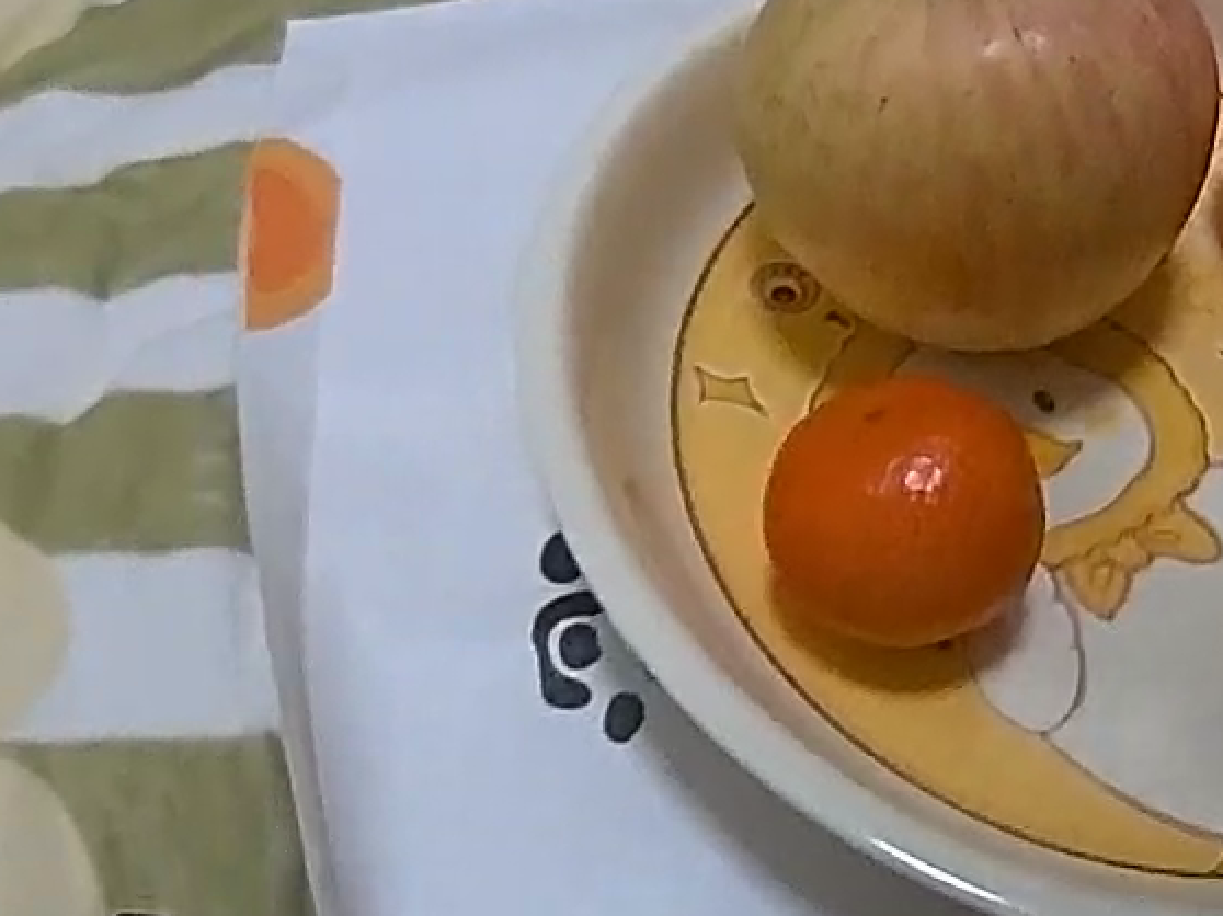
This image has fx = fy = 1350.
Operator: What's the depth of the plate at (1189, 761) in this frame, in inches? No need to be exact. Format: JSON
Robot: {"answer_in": 7}
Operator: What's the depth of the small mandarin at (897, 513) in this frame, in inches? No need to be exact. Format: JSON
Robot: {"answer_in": 6}
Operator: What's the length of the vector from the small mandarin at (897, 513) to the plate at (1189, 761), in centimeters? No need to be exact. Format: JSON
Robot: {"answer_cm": 5}
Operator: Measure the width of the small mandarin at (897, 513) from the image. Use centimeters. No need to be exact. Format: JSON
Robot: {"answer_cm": 4}
